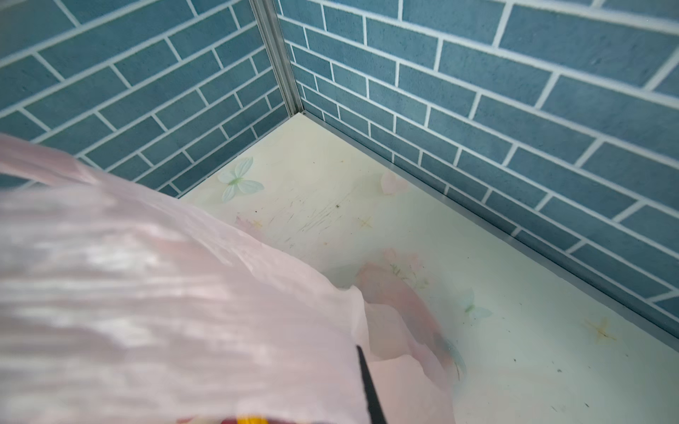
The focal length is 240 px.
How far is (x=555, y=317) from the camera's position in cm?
32.2

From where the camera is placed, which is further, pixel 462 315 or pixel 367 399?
pixel 462 315

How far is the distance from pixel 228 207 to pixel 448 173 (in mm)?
428

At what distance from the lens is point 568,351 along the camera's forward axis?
0.983 ft

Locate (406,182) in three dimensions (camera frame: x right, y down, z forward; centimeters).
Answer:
(13.1, -6.5, 47.2)

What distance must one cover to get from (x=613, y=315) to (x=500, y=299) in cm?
13.9

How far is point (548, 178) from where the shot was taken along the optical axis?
1.017 feet

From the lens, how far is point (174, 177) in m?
0.525

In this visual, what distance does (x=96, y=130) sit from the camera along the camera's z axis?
15.60 inches

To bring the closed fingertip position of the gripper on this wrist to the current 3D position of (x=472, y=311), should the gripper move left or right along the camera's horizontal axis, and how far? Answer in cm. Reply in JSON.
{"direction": "right", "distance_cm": 18.5}

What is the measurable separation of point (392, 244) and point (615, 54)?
11.96 inches

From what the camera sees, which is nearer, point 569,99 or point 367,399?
point 367,399

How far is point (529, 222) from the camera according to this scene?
14.71 inches

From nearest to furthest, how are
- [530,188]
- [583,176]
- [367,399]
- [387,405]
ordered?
[367,399] < [387,405] < [583,176] < [530,188]

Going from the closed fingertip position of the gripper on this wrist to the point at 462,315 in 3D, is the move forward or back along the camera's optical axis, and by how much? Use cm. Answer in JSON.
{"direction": "forward", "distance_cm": 23.8}

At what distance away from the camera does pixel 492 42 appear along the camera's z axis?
0.845ft

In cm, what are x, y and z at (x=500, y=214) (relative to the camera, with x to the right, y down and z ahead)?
(27.0, -0.5, 40.2)

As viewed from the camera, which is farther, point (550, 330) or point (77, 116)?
point (77, 116)

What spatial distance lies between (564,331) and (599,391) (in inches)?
2.41

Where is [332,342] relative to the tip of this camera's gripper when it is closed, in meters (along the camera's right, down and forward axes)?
(-0.006, 0.027, 0.063)

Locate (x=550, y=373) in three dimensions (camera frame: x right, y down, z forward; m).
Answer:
(0.255, 0.178, 0.289)

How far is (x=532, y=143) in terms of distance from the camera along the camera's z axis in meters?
0.296

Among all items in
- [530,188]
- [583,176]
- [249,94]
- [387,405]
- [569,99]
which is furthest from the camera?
[249,94]

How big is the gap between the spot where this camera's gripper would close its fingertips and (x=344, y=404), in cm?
3.3

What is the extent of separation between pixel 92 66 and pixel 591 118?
649mm

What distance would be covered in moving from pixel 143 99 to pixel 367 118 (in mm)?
407

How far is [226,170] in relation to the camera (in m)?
0.540
